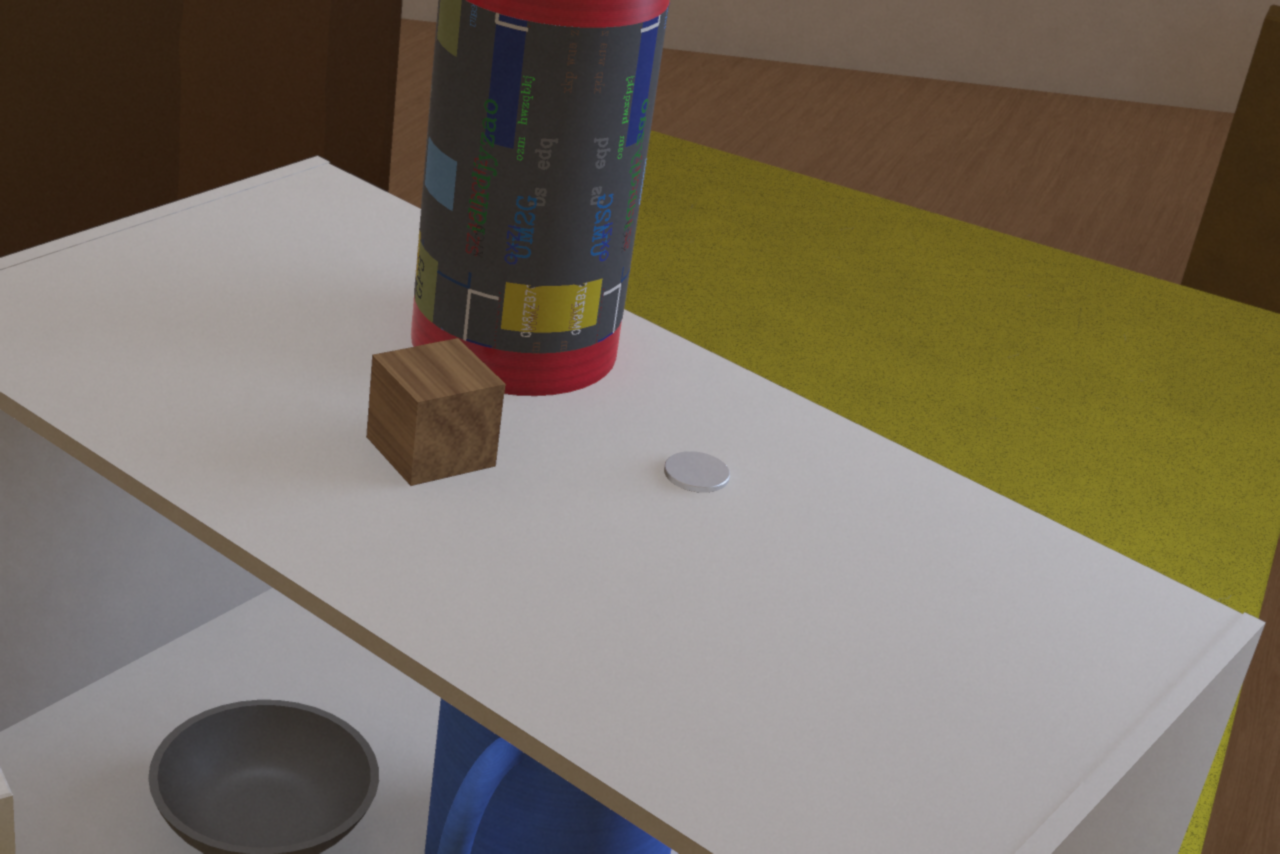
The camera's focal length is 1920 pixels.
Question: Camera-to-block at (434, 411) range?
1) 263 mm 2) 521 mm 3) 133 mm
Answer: 2) 521 mm

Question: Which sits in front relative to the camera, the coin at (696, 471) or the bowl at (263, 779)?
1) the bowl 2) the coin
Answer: 2) the coin

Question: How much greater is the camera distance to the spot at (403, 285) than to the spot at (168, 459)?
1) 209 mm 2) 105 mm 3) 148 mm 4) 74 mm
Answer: 2) 105 mm

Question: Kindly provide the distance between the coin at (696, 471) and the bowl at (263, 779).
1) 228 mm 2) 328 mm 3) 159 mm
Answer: 1) 228 mm

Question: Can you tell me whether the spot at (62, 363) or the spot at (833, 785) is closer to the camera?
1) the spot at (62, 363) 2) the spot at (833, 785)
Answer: 2) the spot at (833, 785)

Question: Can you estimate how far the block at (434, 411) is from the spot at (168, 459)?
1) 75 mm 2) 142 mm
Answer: 1) 75 mm

